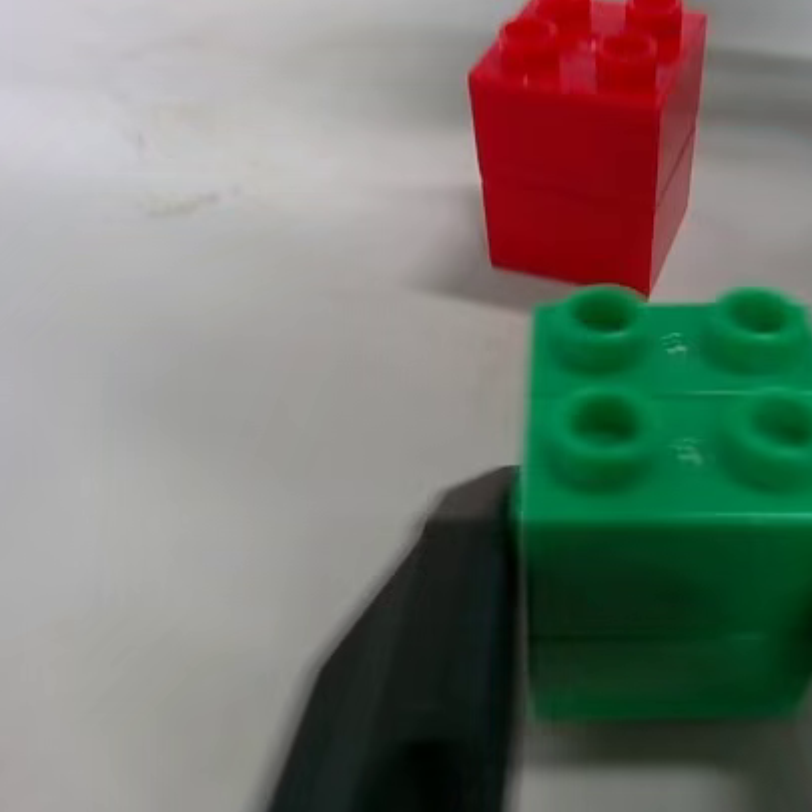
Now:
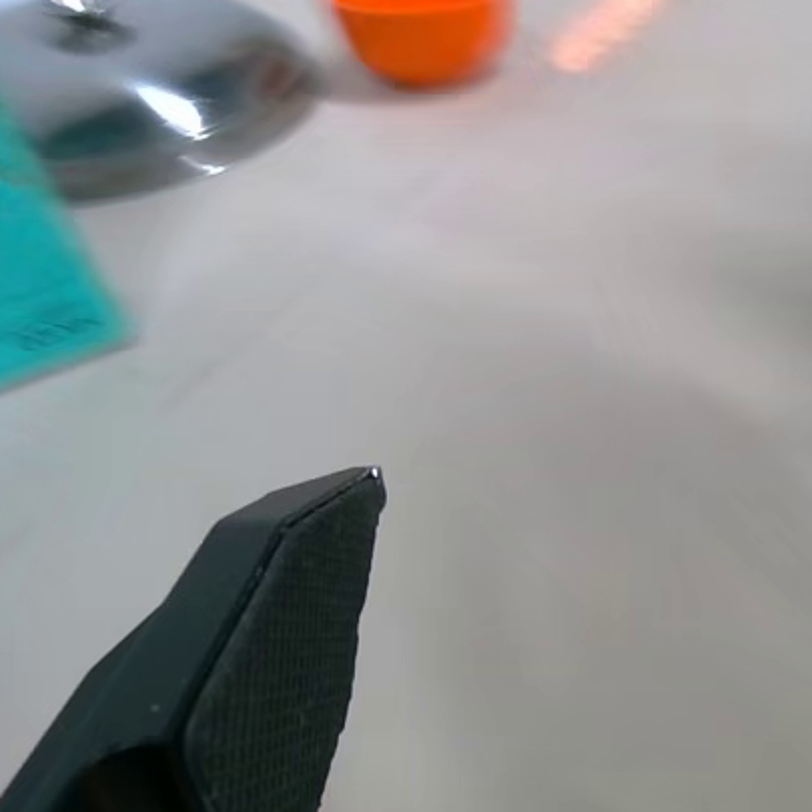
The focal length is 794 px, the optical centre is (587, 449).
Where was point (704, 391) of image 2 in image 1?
[129, 187]
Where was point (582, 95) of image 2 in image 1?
out of view
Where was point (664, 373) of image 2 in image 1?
[63, 175]
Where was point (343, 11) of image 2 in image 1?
out of view
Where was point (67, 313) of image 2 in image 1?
out of view
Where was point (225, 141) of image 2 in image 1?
out of view
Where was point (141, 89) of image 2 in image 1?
out of view
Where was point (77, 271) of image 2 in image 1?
out of view
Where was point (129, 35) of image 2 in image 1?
out of view
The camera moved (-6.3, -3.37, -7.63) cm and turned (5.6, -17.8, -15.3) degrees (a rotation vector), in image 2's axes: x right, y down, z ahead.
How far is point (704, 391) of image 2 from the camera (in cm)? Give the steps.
Same point in image 1: (129, 187)
Lens distortion: small
Corrected for the turn = (129, 187) rotated by (-5.6, 17.8, 15.3) degrees = (483, 226)
Shift in x = 483 - 704 = -221 px
Pixels from centre = 483 - 587 = -104 px
Depth = (focal length · move right - pixels from centre · move ahead) / shift = (794 · (-6.3) - (-104) · (-7.63)) / (-221) = (-5002.2 - 793.52) / (-221) = -5795.72 / (-221) = 26.2 cm
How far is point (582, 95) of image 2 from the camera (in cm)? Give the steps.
Same point in image 1: out of view, so can't triangulate
Depth by eye ≈ 43.3 cm
